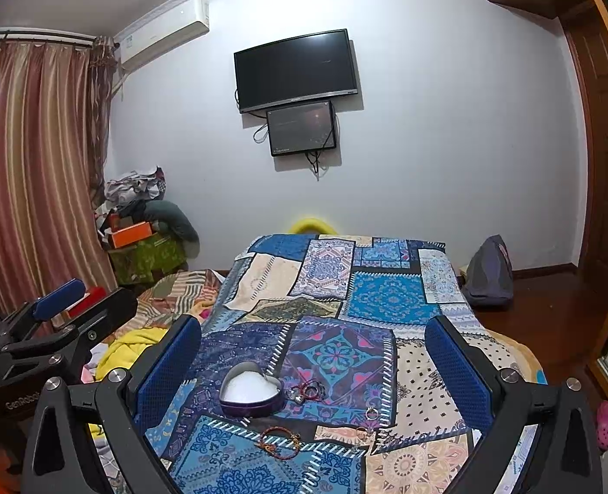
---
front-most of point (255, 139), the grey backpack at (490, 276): the grey backpack at (490, 276)
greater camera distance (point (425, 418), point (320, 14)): point (320, 14)
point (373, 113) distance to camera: 139 centimeters
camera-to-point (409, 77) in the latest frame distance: 126 centimeters
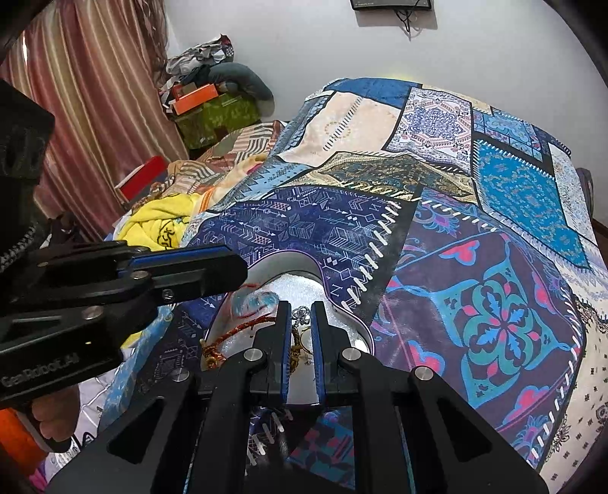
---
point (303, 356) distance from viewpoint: 12 centimeters
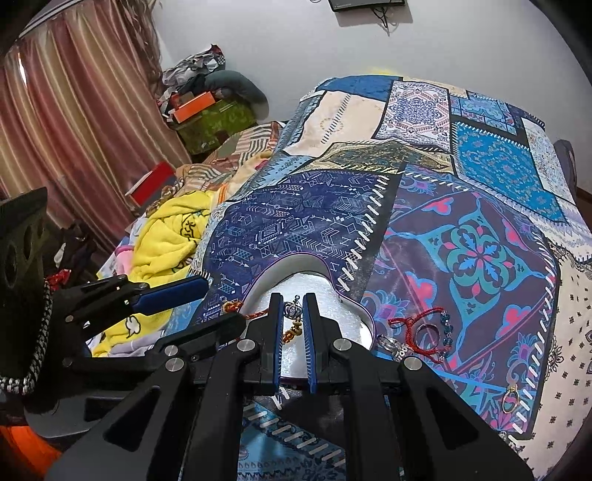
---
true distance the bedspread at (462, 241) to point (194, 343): 21 centimeters
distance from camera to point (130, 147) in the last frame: 132 centimeters
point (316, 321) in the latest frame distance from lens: 9 centimeters
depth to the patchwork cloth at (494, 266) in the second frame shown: 13 centimeters
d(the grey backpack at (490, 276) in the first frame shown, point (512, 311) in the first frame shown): 28 centimeters
